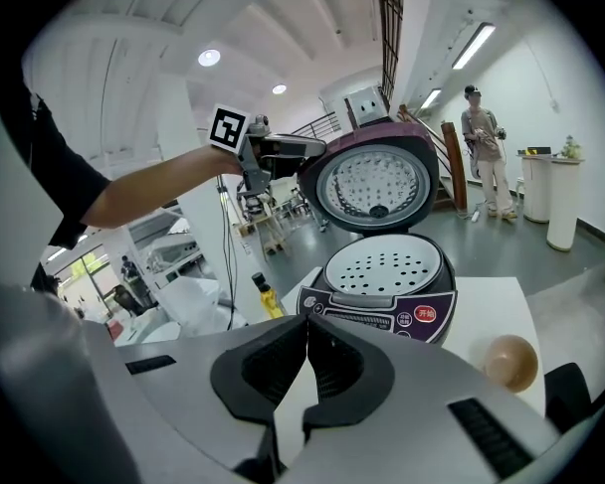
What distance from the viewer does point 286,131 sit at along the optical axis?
19.143ft

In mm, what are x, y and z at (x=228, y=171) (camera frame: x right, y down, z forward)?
(-135, -128, 243)

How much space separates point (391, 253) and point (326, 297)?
23.2 cm

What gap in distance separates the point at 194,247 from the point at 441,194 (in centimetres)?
342.2

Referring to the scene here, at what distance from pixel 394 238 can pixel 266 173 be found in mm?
325

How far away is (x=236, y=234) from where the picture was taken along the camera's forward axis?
116.6 cm

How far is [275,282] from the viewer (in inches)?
76.47

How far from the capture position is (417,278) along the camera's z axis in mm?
235

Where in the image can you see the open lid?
(376, 182)

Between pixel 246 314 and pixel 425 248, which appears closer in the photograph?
pixel 425 248

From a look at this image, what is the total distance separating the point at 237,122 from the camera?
0.17 m

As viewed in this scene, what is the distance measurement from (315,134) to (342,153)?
6823 millimetres

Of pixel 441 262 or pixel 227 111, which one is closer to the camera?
pixel 227 111

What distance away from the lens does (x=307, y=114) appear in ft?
17.14

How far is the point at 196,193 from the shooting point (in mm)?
934

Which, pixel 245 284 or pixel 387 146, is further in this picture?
pixel 245 284

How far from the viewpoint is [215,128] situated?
179 mm

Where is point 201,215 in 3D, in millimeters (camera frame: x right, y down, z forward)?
(-732, -194, 968)
